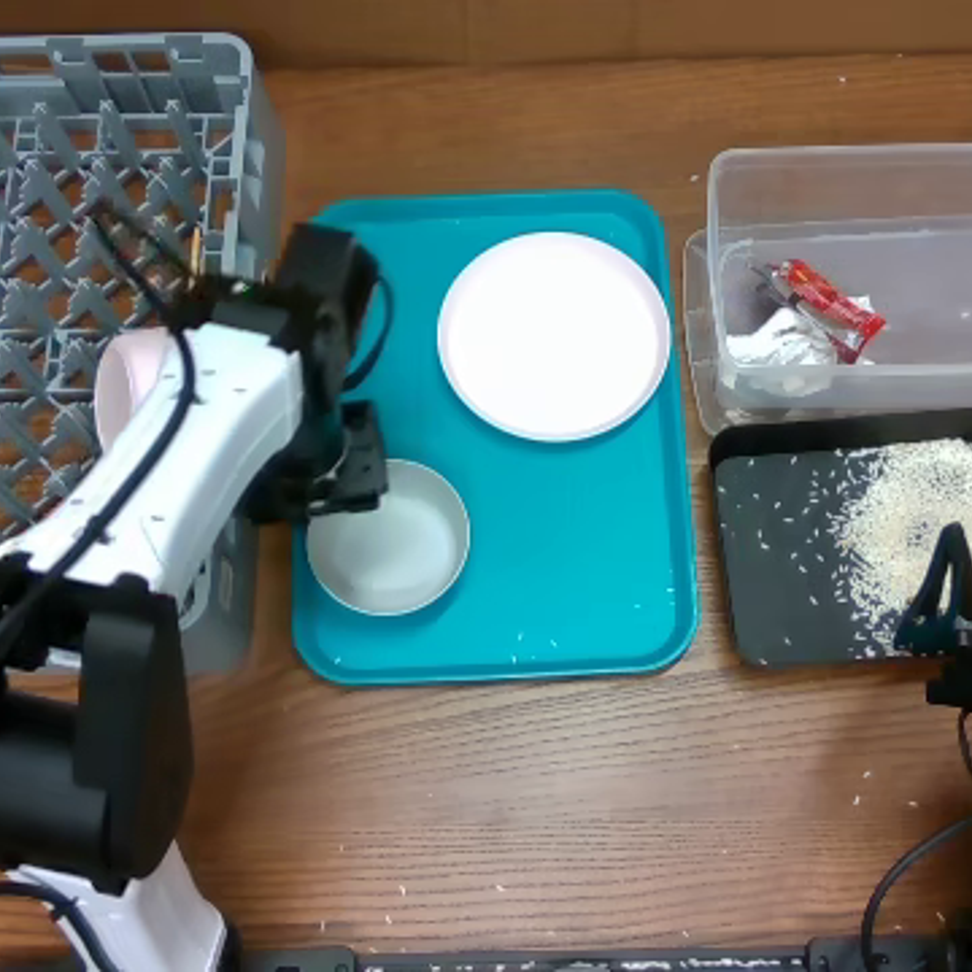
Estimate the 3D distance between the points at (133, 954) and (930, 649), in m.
0.450
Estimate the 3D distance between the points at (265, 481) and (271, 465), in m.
0.044
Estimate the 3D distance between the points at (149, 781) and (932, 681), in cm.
46.0
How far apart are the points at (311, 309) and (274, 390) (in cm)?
5.6
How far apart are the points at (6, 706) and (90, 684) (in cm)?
6.4
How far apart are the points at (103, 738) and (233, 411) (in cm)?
16.2
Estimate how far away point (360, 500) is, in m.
0.800
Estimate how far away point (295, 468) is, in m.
0.736
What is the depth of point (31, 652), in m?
0.502
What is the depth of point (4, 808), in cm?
47.3
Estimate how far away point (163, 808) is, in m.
0.490
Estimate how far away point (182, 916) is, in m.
0.629
